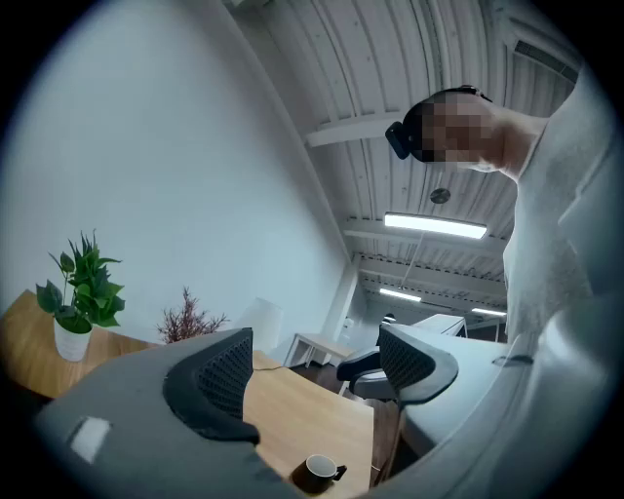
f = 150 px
> Estimate the true distance between point (291,293) and point (229,241).
1.00 meters
> Please verify whether the lens is less than 2.5 meters from point (290,322).
yes
> Estimate the distance between the camera and point (371,150).
1.41 meters
> What distance separates point (196,168) from the camera?
0.73 meters
> What depth would a depth sensor at the camera report for point (277,247)?
1.46 meters
